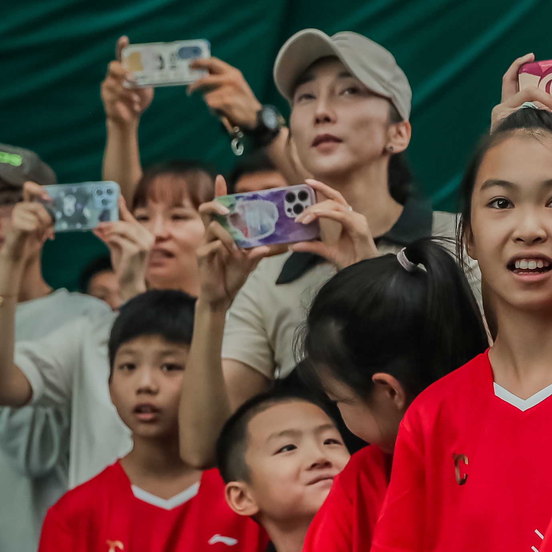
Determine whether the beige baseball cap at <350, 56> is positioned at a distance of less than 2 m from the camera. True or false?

false

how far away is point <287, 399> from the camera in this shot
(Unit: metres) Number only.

2.45

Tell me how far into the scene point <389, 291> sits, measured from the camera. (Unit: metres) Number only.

2.21

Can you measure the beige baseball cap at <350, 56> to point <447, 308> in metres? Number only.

0.58

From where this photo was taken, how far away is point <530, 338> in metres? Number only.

2.00

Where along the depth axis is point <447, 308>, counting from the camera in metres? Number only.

2.22

